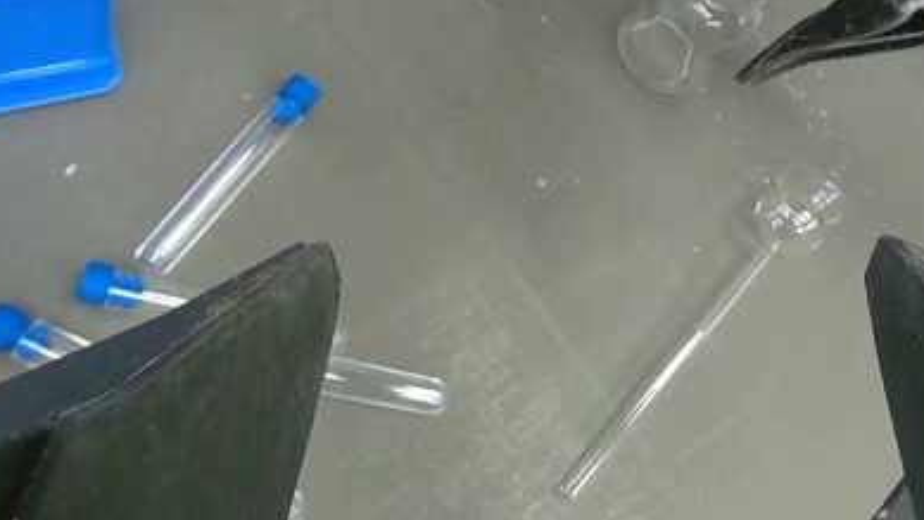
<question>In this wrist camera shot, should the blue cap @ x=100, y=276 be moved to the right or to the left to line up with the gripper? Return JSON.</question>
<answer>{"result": "right"}</answer>
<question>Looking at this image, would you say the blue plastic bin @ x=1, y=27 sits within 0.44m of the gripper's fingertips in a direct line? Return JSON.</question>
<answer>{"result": true}</answer>
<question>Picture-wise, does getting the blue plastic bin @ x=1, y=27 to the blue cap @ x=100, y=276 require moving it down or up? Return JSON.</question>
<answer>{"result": "down"}</answer>
